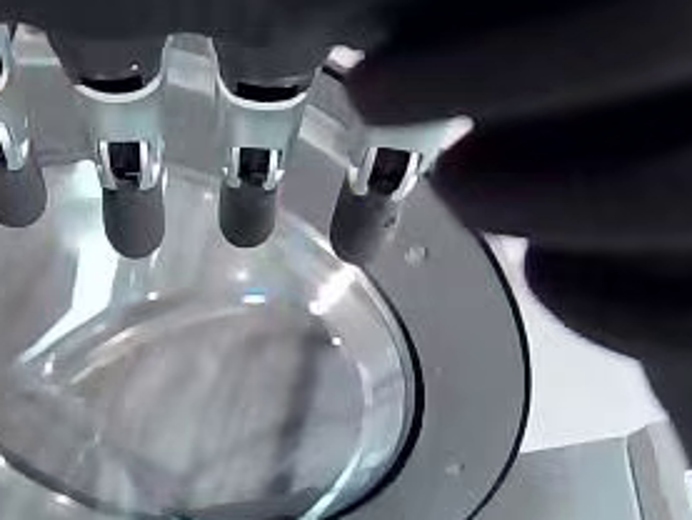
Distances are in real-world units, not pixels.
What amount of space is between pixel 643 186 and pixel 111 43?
0.063m

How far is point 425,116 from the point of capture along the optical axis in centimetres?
7.7

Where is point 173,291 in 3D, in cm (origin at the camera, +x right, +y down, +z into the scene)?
(-7.1, 1.3, 30.1)

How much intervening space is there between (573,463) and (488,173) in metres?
0.465

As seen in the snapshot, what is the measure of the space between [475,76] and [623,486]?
45.7cm

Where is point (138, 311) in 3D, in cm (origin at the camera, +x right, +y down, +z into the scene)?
(-8.7, 2.2, 30.6)

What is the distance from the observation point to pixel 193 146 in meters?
0.255

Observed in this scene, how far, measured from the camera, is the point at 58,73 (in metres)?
0.210

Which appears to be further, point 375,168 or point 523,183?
point 375,168

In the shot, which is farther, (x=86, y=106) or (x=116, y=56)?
(x=86, y=106)

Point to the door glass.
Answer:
[171, 411]

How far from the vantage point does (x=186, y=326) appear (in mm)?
317

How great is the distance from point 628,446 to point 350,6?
1.558 ft

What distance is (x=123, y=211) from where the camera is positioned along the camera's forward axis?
0.175m

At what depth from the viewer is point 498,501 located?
0.502 metres

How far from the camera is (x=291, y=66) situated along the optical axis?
107 millimetres

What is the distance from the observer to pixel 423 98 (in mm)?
75
